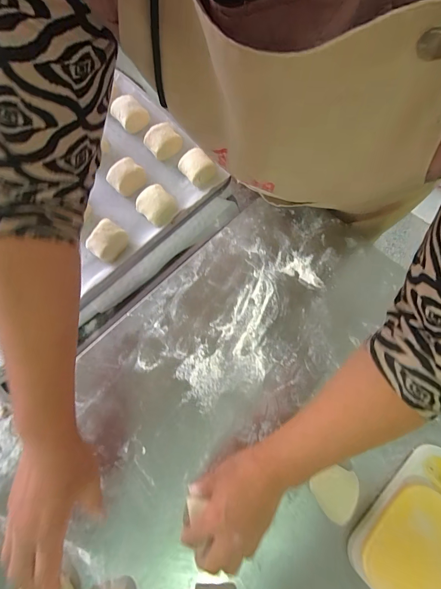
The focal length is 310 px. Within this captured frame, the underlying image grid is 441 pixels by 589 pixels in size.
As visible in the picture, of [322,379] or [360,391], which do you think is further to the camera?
[322,379]

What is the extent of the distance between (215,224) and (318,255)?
0.228 meters

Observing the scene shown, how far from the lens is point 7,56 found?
0.195 meters

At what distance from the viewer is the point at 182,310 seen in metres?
0.491

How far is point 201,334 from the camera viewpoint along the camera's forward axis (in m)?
0.479

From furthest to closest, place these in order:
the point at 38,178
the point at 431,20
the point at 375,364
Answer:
the point at 375,364
the point at 38,178
the point at 431,20

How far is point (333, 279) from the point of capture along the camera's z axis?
521 millimetres

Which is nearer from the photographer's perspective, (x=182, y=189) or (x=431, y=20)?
(x=431, y=20)

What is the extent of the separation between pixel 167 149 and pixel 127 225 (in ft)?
0.599

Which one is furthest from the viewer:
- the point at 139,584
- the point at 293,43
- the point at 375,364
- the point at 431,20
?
the point at 139,584

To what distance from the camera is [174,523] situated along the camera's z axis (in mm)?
400

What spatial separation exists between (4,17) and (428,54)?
0.780ft

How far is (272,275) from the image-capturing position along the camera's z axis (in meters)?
0.520

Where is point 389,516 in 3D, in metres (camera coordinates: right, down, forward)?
(0.216, 0.284, 0.391)

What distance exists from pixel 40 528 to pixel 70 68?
1.281 feet

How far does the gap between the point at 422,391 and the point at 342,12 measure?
26.6cm

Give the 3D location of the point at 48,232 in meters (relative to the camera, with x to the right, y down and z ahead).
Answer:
(-0.159, -0.057, 0.283)

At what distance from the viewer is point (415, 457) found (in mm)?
428

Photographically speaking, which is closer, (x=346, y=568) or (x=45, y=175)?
(x=45, y=175)

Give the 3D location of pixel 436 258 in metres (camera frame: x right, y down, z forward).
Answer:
(0.158, -0.026, 0.223)

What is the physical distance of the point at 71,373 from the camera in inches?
12.66

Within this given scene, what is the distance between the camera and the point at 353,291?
1.689 ft

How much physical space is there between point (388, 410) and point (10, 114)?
377 mm
